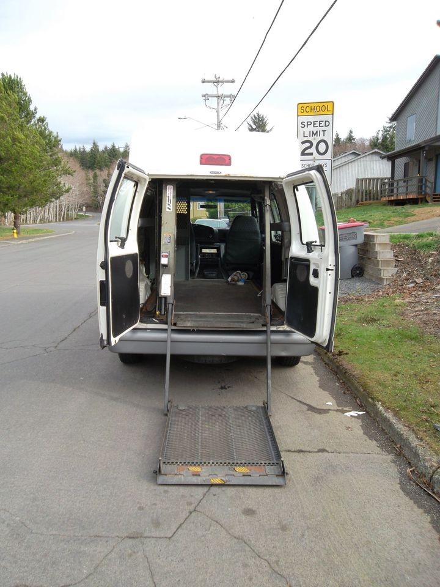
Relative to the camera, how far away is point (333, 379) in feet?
19.0

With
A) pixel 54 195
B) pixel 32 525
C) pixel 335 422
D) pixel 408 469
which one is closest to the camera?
pixel 32 525

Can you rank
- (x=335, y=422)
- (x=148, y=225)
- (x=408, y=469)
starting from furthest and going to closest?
(x=148, y=225), (x=335, y=422), (x=408, y=469)

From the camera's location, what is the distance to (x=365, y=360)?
18.7 ft

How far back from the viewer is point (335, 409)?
4.87 metres

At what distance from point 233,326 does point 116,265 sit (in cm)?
134

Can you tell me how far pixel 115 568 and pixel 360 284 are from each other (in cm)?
840

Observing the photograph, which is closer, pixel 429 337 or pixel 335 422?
pixel 335 422

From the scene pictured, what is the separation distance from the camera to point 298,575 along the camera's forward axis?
8.54ft

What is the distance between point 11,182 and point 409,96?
956 inches

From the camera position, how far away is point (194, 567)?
2.64 metres

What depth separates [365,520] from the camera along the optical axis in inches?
122

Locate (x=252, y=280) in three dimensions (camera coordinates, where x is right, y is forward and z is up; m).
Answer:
(0.52, 7.78, 0.21)

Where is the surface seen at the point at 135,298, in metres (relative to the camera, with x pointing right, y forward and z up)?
(-0.85, 4.95, -0.05)

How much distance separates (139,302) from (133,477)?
1955mm

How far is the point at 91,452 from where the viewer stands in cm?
391

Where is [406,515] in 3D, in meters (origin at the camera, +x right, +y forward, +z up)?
(1.20, 3.14, -1.43)

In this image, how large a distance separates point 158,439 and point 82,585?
66.2 inches

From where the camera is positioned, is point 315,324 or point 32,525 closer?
point 32,525

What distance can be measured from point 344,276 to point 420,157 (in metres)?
20.1

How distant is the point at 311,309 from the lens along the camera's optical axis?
4.64 metres

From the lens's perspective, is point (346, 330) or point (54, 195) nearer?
point (346, 330)

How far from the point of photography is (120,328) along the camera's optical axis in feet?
15.0
